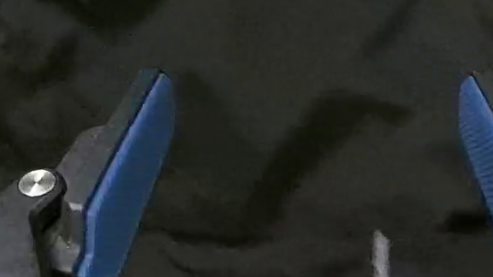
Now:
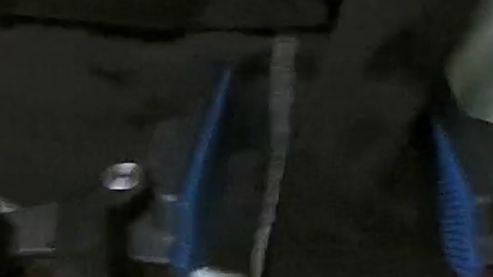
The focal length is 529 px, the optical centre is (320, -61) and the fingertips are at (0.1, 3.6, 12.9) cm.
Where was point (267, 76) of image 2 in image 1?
[368, 269]
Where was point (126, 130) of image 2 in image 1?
out of view
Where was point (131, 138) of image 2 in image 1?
out of view
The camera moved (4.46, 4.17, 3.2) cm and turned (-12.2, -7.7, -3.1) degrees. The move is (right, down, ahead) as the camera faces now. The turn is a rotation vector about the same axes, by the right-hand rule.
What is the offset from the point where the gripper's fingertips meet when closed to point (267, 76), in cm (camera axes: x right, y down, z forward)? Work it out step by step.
Match in image 1: (368, 269)
Lens distortion: large, but it has little effect on this depth
Corrected for the turn = (368, 269) rotated by (12.2, 7.7, 3.1) degrees = (419, 137)
Shift in x = 419 - 267 = 152 px
Pixels from centre = 419 - 320 = 99 px
Depth = (focal length * move right - pixels from centre * move ahead) / shift = (529 * 4.46 - 99 * 3.2) / 152 = (2359.34 - 316.8) / 152 = 2042.54 / 152 = 13.4 cm
Right of the camera = (x - centre x) * depth / focal length = (267 - 320) * 13.4 / 529 = -1.3 cm
Down from the camera = (y - centre y) * depth / focal length = (76 - (-61)) * 13.4 / 529 = 3.5 cm
From the fingertips = (right, down, depth) - fingertips = (-1.3, 3.5, 13.4) - (0.1, 3.6, 12.9) = (-1.4, -0.1, 0.5) cm
Between the fingers? yes
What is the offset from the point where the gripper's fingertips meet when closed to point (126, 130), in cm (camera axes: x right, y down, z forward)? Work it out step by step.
Match in image 1: out of view, so can't triangulate
Depth by eye ~ 15.4 cm
Right of the camera ~ -6.3 cm
Down from the camera ~ 6.2 cm
From the fingertips = (right, down, depth) - fingertips = (-6.3, 6.2, 15.4) - (0.1, 3.6, 12.9) = (-6.4, 2.6, 2.5) cm
Between the fingers? no
